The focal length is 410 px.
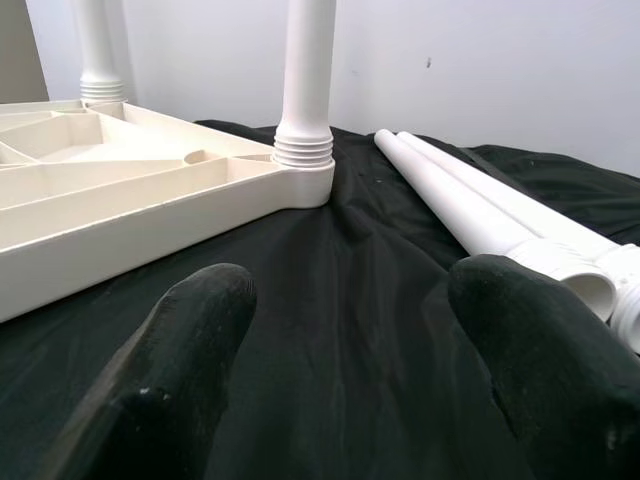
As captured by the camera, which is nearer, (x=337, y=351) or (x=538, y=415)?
(x=538, y=415)

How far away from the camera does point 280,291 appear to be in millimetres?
232

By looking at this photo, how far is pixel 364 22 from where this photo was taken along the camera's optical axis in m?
0.531

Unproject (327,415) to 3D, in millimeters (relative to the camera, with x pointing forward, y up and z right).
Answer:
(157, -71, 3)

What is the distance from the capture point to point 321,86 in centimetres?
31.7

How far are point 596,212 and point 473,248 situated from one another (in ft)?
0.675

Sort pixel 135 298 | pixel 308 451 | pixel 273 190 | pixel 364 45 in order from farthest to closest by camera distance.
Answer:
pixel 364 45, pixel 273 190, pixel 135 298, pixel 308 451

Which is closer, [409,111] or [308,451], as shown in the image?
[308,451]

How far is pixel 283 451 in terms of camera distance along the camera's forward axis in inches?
5.64

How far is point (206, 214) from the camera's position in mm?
274

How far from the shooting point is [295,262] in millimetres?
260

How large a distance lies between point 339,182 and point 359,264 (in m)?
0.132

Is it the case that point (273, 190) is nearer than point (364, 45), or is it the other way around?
point (273, 190)

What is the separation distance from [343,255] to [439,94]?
38.7cm

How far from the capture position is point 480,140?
0.572 meters

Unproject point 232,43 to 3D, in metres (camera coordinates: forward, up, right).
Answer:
(0.542, 0.255, -0.116)

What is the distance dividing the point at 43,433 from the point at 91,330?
5.8cm

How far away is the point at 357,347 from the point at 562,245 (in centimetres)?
11.2

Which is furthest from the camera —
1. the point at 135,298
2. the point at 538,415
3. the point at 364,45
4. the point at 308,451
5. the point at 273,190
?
the point at 364,45

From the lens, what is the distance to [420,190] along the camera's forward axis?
1.101ft

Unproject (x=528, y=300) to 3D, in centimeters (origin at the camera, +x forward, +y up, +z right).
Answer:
(7.4, -1.2, 3.8)

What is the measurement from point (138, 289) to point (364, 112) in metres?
0.436

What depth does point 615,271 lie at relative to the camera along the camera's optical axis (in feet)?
0.603
